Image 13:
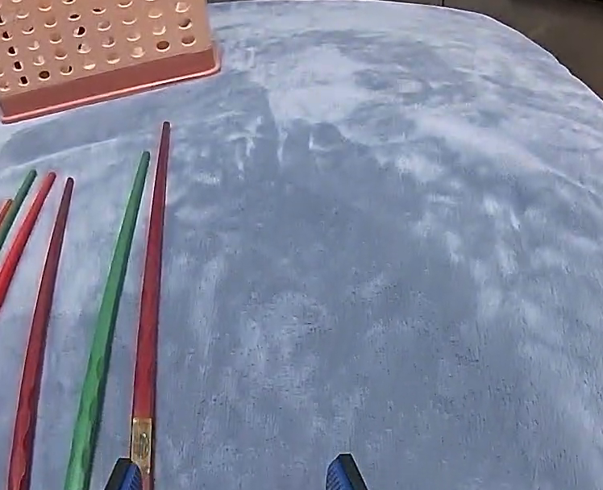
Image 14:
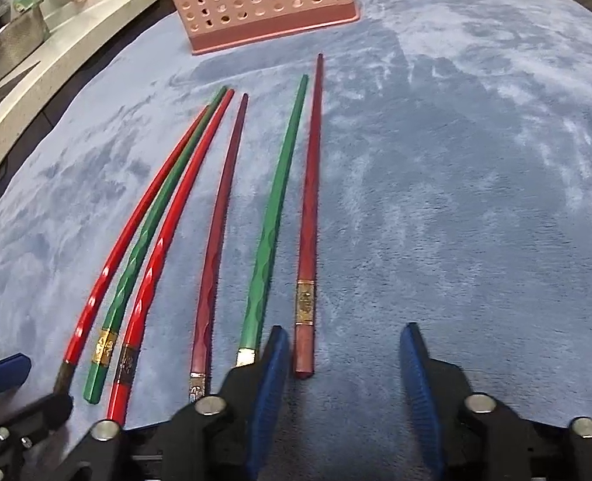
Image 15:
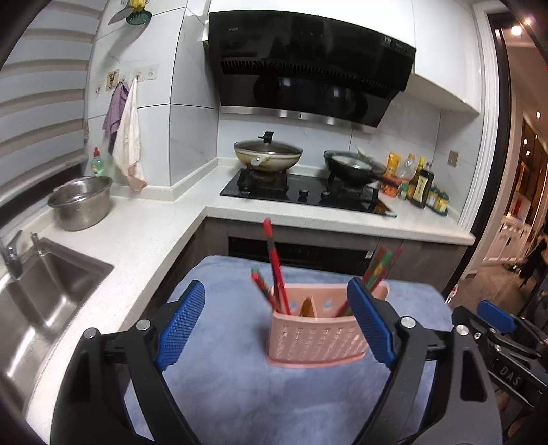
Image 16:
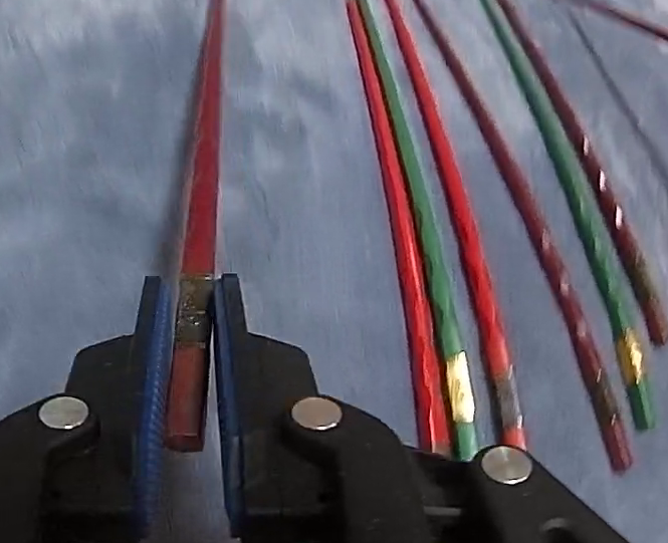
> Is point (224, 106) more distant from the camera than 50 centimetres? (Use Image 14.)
No.
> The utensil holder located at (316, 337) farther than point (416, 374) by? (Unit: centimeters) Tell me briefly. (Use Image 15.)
21.2 centimetres farther.
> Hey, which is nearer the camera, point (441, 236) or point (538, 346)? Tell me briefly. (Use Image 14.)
Closer: point (538, 346)
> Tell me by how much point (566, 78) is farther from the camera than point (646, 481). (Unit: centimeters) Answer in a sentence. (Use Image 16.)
It's 8.1 centimetres deeper.
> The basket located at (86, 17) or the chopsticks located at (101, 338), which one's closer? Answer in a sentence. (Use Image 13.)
That would be the chopsticks.
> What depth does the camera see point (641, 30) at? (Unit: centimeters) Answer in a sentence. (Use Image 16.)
Point (641, 30) sits about 33.5 centimetres away.
